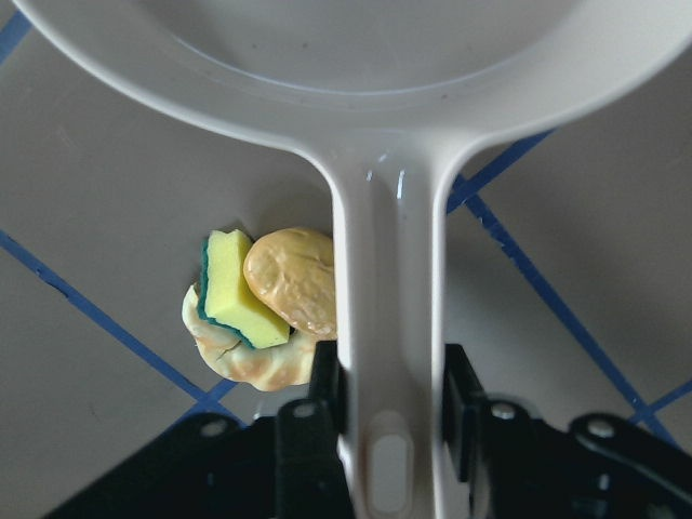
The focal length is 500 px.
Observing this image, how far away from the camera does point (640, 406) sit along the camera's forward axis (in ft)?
1.184

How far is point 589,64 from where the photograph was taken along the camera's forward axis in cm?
14.4

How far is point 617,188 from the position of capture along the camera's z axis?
0.997 feet

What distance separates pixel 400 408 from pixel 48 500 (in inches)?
13.45

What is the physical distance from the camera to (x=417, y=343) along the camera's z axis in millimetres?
144

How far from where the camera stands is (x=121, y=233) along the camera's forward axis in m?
0.296

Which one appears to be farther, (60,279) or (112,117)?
(60,279)

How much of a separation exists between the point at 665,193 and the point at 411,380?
0.822ft

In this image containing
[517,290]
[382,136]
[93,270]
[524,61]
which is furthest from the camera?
[517,290]

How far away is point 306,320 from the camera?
267 millimetres

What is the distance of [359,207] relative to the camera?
0.140 metres

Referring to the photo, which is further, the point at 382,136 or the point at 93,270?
the point at 93,270

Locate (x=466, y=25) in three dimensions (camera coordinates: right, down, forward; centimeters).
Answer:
(4.0, -8.0, 17.1)

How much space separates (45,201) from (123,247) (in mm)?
49

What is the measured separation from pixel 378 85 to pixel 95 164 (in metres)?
0.186

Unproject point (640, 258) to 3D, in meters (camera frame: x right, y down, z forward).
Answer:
(0.186, 0.001, 0.320)

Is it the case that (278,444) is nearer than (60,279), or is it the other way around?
(278,444)

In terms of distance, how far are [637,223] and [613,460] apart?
260 mm

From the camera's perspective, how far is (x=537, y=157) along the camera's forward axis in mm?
299

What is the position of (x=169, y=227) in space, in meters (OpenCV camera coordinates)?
(-0.107, -0.018, 0.296)

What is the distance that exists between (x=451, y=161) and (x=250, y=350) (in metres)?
0.191

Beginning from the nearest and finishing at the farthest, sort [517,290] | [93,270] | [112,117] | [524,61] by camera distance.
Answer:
[524,61]
[112,117]
[93,270]
[517,290]

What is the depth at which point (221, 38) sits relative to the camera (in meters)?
0.170
